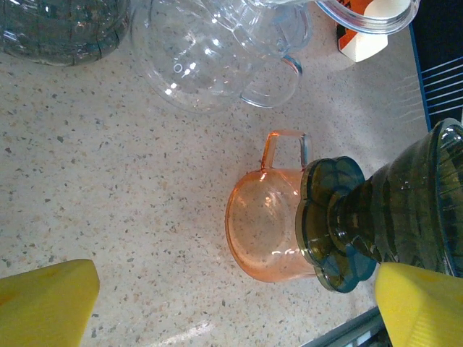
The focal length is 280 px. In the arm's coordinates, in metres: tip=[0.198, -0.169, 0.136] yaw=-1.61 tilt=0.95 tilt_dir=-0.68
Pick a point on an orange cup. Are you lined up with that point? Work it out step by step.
Orange cup: at (265, 231)
Where the gripper would land, going straight down: (115, 257)
Gap right in the picture ≈ 0.137 m
Gap up in the picture ≈ 0.020 m
Picture right, in the arm's axes = (cos(yaw), sin(yaw)) = (cos(-1.61), sin(-1.61)) = (-0.039, -0.999)
Picture up, in the arm's axes = (-sin(yaw), cos(yaw)) = (0.999, -0.039)
Move = gap right × picture right + gap up × picture up = 0.137 × (-0.039, -0.999) + 0.020 × (0.999, -0.039) = (0.015, -0.138) m
Goal = tip + move = (0.198, -0.169) + (0.015, -0.138) = (0.213, -0.307) m
Distance to move = √(0.015² + (-0.138)²) = 0.139 m
Lined up (within 0.02 m)? 0.139 ≥ 0.02, so no
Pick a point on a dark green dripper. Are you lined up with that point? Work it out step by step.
Dark green dripper: at (405, 210)
Where the gripper would land, going straight down: (115, 257)
Gap right in the picture ≈ 0.084 m
Gap up in the picture ≈ 0.026 m
Picture right, in the arm's axes = (cos(yaw), sin(yaw)) = (cos(-1.61), sin(-1.61)) = (-0.039, -0.999)
Picture up, in the arm's axes = (-sin(yaw), cos(yaw)) = (0.999, -0.039)
Move = gap right × picture right + gap up × picture up = 0.084 × (-0.039, -0.999) + 0.026 × (0.999, -0.039) = (0.023, -0.085) m
Goal = tip + move = (0.198, -0.169) + (0.023, -0.085) = (0.221, -0.254) m
Distance to move = √(0.023² + (-0.085)²) = 0.088 m
Lined up (within 0.02 m)? 0.088 ≥ 0.02, so no
